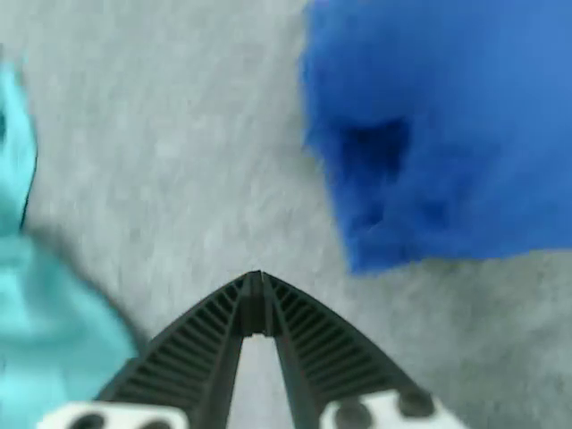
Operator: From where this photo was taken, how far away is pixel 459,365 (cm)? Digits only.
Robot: 23.0
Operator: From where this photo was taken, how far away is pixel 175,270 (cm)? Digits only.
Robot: 25.1
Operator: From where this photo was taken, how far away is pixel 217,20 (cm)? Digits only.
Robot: 24.2
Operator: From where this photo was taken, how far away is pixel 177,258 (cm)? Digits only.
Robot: 25.0
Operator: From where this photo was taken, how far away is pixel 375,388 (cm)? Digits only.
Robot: 8.1
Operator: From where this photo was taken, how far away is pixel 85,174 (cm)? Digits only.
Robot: 25.6
